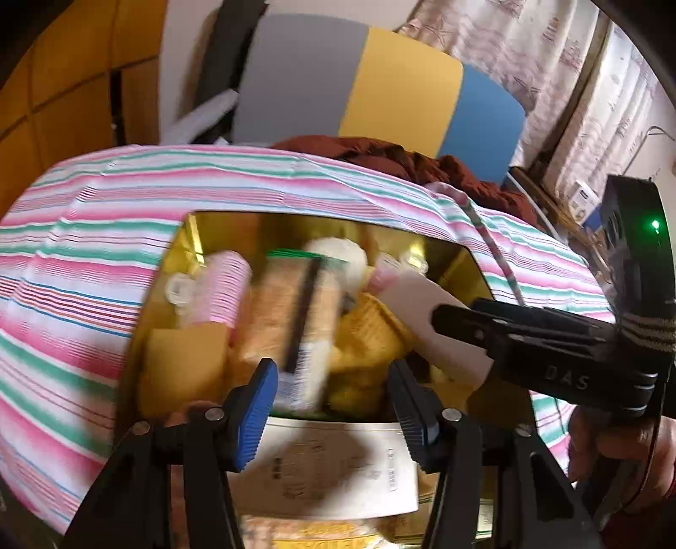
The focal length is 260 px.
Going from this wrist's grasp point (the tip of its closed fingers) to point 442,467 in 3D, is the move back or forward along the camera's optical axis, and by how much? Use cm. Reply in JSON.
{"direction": "back", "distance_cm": 7.0}

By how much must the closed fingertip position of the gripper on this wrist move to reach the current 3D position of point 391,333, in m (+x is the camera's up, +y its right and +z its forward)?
(0.012, 0.034, 0.016)

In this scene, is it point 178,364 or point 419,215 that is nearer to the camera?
point 178,364

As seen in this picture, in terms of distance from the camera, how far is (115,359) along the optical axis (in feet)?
0.50

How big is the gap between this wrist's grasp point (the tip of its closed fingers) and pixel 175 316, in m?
0.12

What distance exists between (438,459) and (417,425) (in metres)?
0.01

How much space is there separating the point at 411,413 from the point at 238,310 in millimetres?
122

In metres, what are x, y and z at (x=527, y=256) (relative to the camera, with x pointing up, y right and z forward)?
(0.078, 0.399, 0.417)

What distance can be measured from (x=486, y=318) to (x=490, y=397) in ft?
0.40

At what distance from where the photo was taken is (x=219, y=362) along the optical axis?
0.437 feet

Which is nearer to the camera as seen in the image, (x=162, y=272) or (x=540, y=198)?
(x=162, y=272)

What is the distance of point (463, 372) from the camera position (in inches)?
5.05

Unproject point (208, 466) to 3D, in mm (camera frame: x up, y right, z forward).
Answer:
(-45, -33, 52)

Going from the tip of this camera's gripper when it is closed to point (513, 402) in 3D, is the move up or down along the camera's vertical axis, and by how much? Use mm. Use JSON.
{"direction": "down", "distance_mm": 50}

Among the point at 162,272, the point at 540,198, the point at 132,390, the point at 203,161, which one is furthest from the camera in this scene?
the point at 540,198

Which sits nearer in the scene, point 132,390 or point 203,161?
point 132,390

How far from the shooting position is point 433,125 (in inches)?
29.39

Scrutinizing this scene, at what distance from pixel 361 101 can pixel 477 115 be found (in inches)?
18.29

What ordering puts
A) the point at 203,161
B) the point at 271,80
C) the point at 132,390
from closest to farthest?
1. the point at 132,390
2. the point at 203,161
3. the point at 271,80

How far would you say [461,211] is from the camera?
1.315ft

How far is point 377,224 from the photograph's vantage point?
23.5 centimetres

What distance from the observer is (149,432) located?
0.06 metres

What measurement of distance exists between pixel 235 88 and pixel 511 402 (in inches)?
43.87

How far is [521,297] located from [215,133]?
1078 millimetres

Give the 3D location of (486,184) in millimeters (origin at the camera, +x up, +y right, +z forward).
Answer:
(400, 560, 756)

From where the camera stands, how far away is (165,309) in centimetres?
15.6

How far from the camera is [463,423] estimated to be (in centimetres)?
6.9
